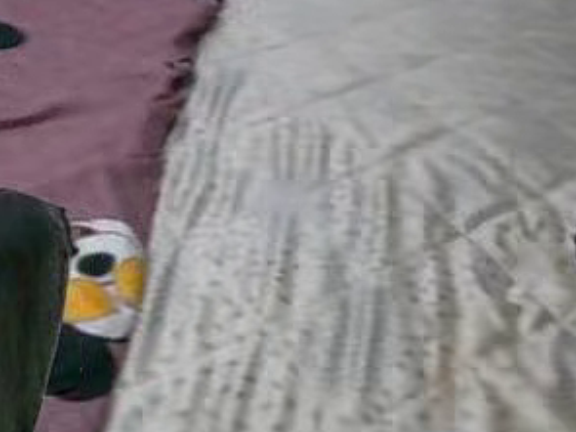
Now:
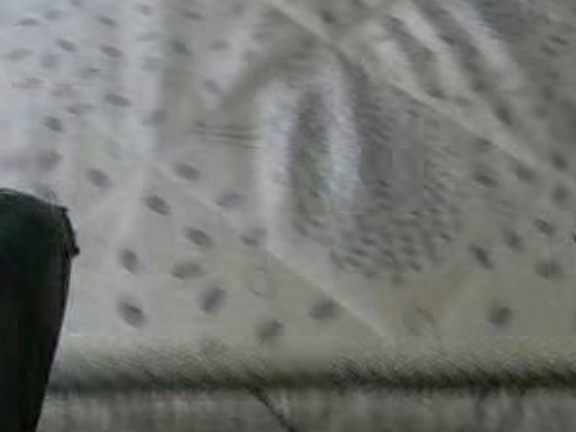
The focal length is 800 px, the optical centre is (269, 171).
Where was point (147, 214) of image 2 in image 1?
out of view
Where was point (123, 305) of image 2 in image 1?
out of view
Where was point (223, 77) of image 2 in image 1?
out of view
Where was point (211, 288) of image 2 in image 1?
out of view
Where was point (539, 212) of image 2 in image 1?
out of view
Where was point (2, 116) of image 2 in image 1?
out of view
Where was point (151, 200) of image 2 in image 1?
out of view
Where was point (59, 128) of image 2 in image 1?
out of view
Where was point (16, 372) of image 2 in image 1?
on the gripper
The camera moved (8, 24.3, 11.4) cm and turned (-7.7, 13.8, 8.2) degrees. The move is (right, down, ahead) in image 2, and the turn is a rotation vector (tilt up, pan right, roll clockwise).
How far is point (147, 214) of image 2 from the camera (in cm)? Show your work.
Same point in image 1: out of view, so can't triangulate
Estimated depth ~ 23.8 cm
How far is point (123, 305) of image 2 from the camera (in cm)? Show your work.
Same point in image 1: out of view, so can't triangulate
Estimated depth ~ 21.5 cm
